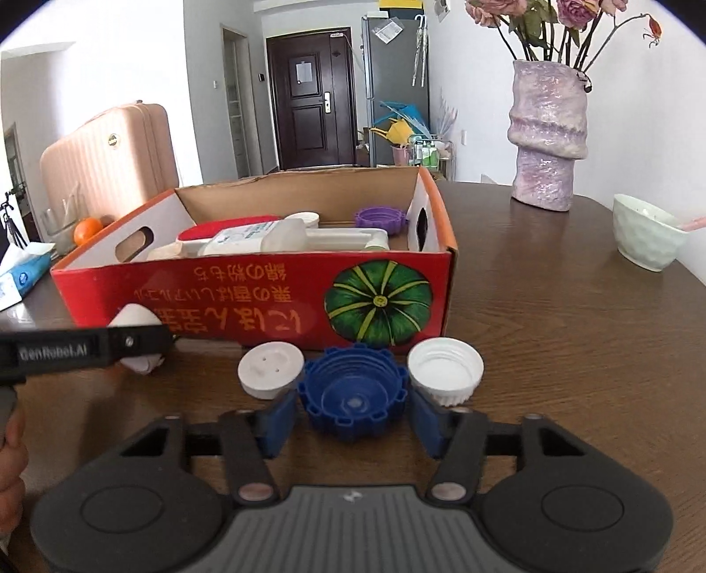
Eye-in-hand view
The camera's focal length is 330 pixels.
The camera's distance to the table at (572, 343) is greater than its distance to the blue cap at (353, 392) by 0.05 m.
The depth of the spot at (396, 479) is 0.13 m.
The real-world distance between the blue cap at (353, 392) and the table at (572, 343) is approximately 0.16 m.
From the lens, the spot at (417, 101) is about 2.39 m away.
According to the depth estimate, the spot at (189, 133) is 2.16 m from the camera.
